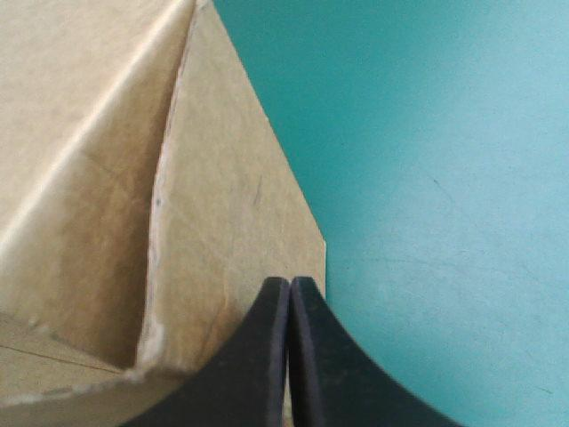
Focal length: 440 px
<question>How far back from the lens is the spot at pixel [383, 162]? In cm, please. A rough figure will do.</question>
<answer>28</answer>
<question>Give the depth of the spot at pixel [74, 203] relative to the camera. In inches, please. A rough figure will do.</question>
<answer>3</answer>
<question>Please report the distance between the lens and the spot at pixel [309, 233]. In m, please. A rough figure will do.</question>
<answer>0.23</answer>
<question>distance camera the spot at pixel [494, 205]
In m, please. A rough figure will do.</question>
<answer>0.25</answer>
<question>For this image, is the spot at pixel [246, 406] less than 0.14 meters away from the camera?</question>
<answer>yes</answer>
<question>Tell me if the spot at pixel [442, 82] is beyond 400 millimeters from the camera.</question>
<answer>no</answer>
